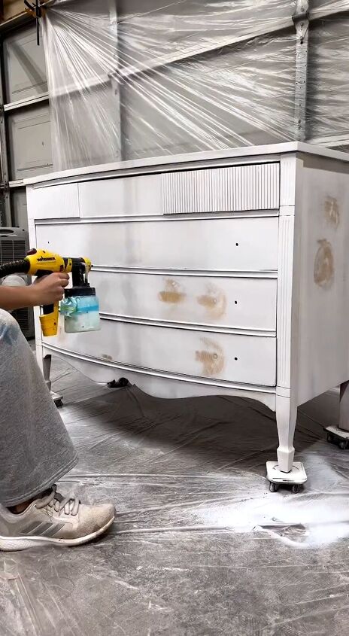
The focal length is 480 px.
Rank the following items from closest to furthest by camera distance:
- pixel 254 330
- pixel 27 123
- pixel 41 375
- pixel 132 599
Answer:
pixel 132 599 < pixel 41 375 < pixel 254 330 < pixel 27 123

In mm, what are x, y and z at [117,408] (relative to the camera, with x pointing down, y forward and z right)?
(370, 1973, -233)

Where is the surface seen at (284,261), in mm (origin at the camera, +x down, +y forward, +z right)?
(-141, 1204, 276)

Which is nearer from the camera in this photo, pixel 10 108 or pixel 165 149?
pixel 165 149

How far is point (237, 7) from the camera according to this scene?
1.83 meters

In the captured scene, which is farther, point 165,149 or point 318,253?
point 165,149

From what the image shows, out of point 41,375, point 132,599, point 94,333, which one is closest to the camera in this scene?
point 132,599

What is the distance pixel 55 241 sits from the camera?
1.76 m

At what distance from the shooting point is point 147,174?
1.40 metres

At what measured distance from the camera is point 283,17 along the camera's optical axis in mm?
1816

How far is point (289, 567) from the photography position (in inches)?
38.8

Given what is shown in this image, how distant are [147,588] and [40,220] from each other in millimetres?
1334

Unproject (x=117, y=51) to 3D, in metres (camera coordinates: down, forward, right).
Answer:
(-1.18, 2.14, -0.25)

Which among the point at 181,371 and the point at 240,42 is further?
the point at 240,42

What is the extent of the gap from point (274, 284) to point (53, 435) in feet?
2.13

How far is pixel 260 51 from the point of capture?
1862 millimetres

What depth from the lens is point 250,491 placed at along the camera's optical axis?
4.24 feet

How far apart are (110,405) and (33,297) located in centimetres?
95

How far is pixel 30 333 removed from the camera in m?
3.26

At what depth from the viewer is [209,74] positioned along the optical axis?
191cm

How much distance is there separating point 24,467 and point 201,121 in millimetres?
1492

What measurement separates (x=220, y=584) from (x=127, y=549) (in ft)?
0.76

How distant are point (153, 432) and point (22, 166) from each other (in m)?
2.78
